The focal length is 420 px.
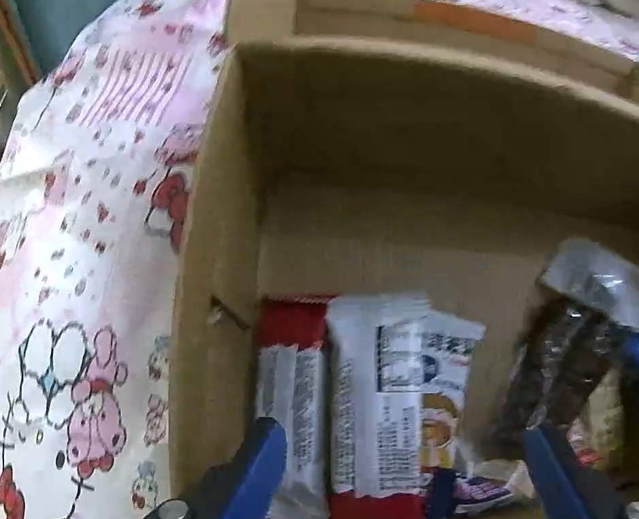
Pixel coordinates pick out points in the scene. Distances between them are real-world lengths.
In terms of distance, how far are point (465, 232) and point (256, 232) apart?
0.111 metres

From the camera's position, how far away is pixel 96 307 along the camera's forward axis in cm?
22.9

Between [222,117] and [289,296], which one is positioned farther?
[289,296]

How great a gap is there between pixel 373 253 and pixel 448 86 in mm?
99

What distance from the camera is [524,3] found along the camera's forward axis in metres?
0.524

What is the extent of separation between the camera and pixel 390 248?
21.7cm

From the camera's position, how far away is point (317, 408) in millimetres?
169

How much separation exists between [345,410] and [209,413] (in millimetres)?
56

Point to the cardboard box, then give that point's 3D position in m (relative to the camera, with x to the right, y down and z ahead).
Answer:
(226, 169), at (-0.033, -0.032, 0.143)

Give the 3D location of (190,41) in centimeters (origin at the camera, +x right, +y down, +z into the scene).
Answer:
(-13.6, -21.7, 36.5)

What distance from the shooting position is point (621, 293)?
0.620 feet

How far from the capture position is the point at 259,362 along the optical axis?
0.618 ft

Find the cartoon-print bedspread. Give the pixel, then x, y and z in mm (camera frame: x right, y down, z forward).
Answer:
(62,222), at (-189, -33, 264)

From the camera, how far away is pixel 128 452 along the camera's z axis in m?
0.188

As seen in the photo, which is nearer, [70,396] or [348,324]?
[348,324]

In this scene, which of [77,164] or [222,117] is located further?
[77,164]

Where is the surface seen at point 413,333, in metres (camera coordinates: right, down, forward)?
(0.037, 0.029, 0.161)

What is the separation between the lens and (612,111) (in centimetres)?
13.1

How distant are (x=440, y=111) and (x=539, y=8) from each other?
1.930 ft
